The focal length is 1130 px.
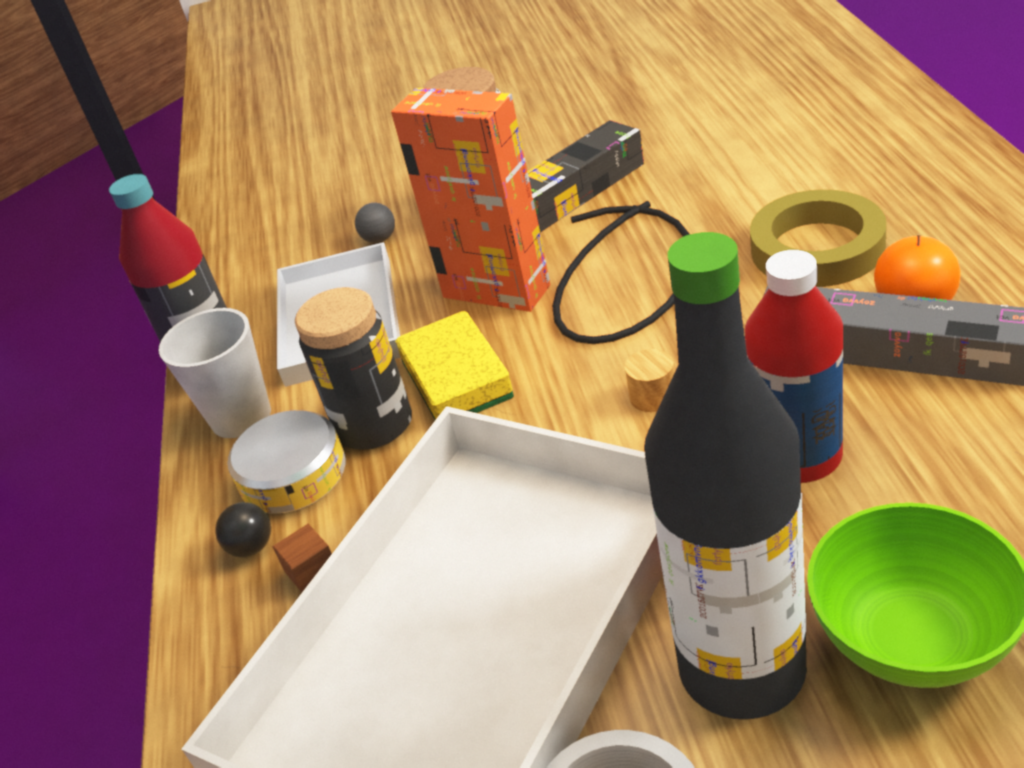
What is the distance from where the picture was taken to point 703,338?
0.50m

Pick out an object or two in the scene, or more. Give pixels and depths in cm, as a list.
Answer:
- cylinder (648, 378): 84.1 cm
- ball (374, 222): 109.1 cm

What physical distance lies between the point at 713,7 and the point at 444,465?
810 mm

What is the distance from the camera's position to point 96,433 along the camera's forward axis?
2.26 m

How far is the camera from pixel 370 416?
86.0 cm

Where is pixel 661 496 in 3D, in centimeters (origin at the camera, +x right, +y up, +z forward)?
(7.4, -5.6, 55.7)

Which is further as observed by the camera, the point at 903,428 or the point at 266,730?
the point at 903,428

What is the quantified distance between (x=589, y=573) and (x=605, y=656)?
0.08m

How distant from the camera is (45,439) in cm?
227.7

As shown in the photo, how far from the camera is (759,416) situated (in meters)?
0.53

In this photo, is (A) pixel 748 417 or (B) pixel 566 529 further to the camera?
(B) pixel 566 529

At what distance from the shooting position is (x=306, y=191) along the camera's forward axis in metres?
1.23

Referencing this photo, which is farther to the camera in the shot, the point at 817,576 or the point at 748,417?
the point at 817,576

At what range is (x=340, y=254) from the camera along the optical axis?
107.8cm

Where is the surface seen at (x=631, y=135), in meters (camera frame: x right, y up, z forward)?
(0.117, 0.244, 1.108)

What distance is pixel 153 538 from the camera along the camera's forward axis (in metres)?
2.00

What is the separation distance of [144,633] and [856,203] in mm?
1360

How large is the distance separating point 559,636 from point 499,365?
25.4cm
